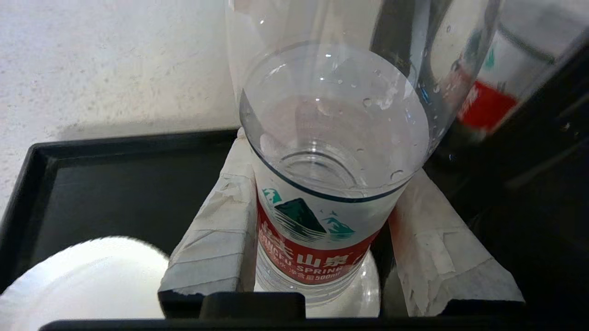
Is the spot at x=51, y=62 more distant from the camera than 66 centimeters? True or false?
false
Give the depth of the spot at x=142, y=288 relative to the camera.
The depth is 17 centimeters.
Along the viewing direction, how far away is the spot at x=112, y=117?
25 centimeters, roughly.
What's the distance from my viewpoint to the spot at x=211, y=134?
Looks like 23 centimeters.
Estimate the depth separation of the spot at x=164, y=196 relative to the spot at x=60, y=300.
The spot at x=164, y=196 is 5 centimeters farther back.
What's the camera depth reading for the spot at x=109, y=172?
21 centimeters or so.
